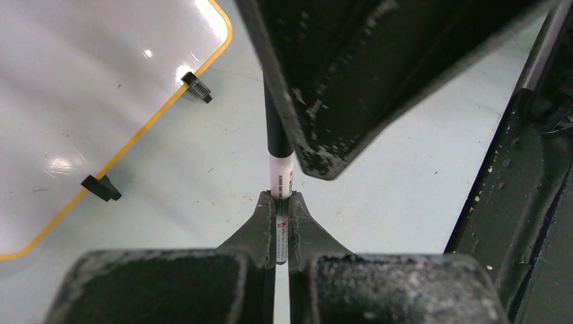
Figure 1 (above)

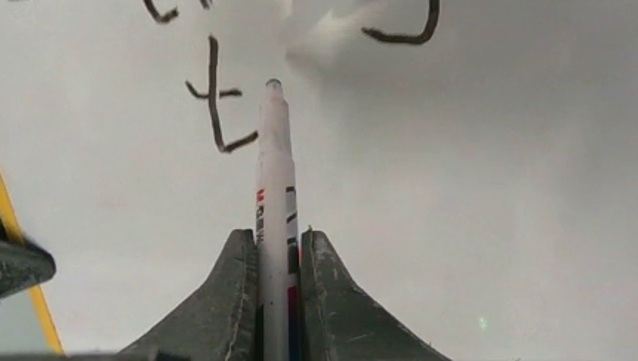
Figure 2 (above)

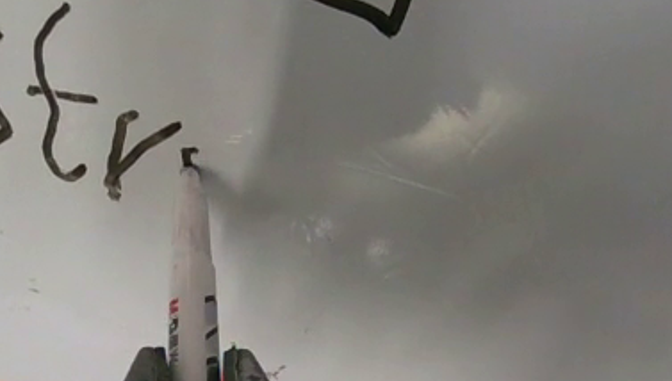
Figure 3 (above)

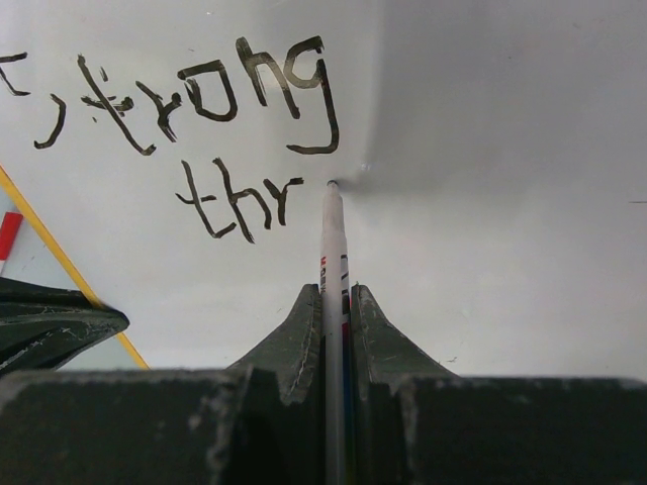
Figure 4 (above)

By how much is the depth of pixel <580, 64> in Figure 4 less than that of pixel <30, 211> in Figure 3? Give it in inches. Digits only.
2

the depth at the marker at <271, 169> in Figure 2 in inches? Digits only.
6

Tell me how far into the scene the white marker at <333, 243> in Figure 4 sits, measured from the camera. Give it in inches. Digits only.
6

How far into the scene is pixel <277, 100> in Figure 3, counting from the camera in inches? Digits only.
7

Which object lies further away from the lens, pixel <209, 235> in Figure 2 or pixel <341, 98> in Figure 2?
pixel <209, 235> in Figure 2

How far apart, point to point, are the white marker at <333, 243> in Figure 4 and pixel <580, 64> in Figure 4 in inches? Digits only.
4

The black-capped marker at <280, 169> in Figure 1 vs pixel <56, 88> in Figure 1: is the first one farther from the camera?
no

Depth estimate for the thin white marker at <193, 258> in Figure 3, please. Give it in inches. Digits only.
6

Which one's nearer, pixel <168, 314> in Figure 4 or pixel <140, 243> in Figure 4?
pixel <140, 243> in Figure 4

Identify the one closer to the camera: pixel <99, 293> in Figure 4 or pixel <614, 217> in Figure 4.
pixel <614, 217> in Figure 4

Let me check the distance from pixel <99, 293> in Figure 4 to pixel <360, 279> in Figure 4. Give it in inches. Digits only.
6

